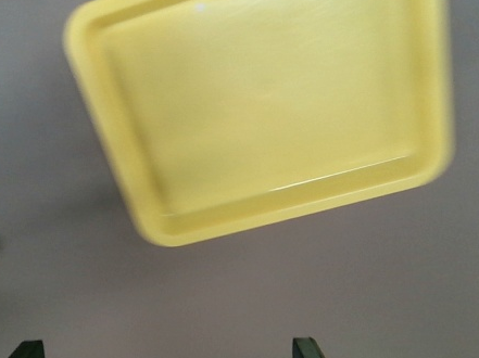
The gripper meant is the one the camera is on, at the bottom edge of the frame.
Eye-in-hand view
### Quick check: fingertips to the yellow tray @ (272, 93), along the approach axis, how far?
About 28.0 cm.

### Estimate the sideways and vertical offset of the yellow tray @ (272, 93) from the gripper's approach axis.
It's 9.0 cm to the right and 13.0 cm up in the gripper's frame.

